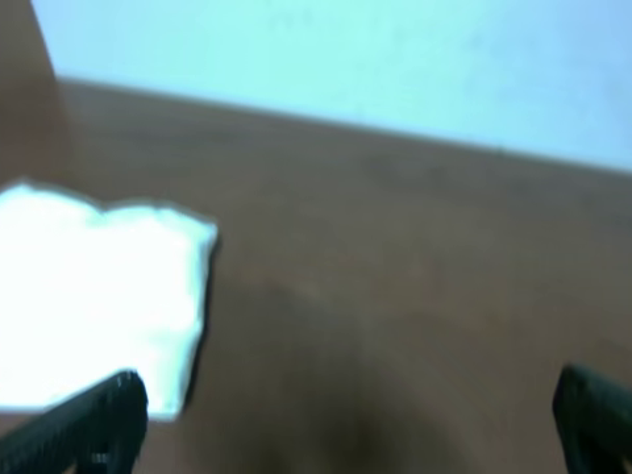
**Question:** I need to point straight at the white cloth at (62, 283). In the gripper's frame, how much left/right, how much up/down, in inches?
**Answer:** left 8.3, then down 4.0

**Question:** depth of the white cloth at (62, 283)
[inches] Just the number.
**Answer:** 12.6

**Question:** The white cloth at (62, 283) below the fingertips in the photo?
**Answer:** no

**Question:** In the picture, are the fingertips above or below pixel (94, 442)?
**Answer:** above

